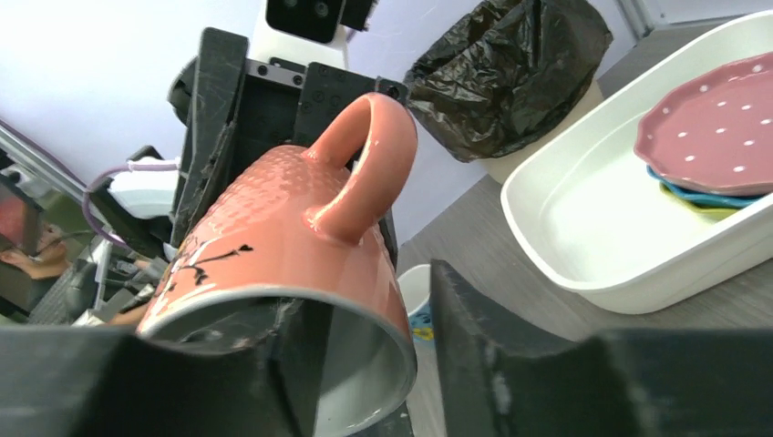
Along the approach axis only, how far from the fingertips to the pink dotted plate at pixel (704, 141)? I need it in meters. 0.229
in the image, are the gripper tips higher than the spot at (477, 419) yes
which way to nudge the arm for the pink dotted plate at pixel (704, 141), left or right right
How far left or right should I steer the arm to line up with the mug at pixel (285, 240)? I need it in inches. left 1.0
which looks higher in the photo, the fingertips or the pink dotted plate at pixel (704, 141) the pink dotted plate at pixel (704, 141)
